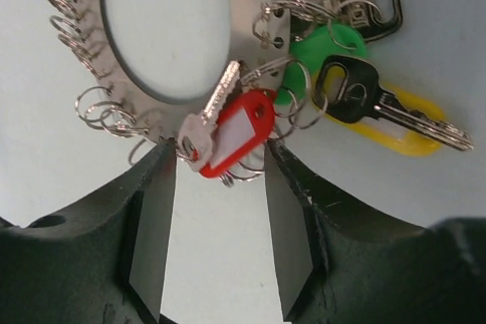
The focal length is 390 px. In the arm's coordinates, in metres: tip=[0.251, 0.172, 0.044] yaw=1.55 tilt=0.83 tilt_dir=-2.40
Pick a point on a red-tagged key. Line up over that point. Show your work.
Red-tagged key: at (246, 123)
Where the gripper would land: (240, 136)
Offset right in the picture ≈ 0.003 m
Offset up in the picture ≈ 0.006 m
Picture right, in the arm's axes = (cos(yaw), sin(yaw)) = (cos(1.55), sin(1.55)) = (0.021, 1.000)
Picture up, in the arm's axes = (-sin(yaw), cos(yaw)) = (-1.000, 0.021)
Move = offset right × picture right + offset up × picture up = 0.003 × (0.021, 1.000) + 0.006 × (-1.000, 0.021) = (-0.006, 0.003) m
New position = tip + move = (0.251, 0.172) + (-0.006, 0.003) = (0.245, 0.175) m
Distance to move = √((-0.006)² + 0.003²) = 0.007 m
Lined up to begin with (within 0.02 m)? 0.007 < 0.02, so yes
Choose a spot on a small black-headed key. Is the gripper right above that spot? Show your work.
Small black-headed key: at (360, 98)
Where the gripper would land: (240, 136)
Offset right in the picture ≈ 0.044 m
Offset up in the picture ≈ 0.022 m
Picture right, in the arm's axes = (cos(yaw), sin(yaw)) = (cos(1.55), sin(1.55)) = (0.021, 1.000)
Picture up, in the arm's axes = (-sin(yaw), cos(yaw)) = (-1.000, 0.021)
Move = offset right × picture right + offset up × picture up = 0.044 × (0.021, 1.000) + 0.022 × (-1.000, 0.021) = (-0.021, 0.044) m
New position = tip + move = (0.251, 0.172) + (-0.021, 0.044) = (0.230, 0.216) m
Distance to move = √((-0.021)² + 0.044²) = 0.049 m
Lined up (within 0.02 m)? 0.049 ≥ 0.02, so no
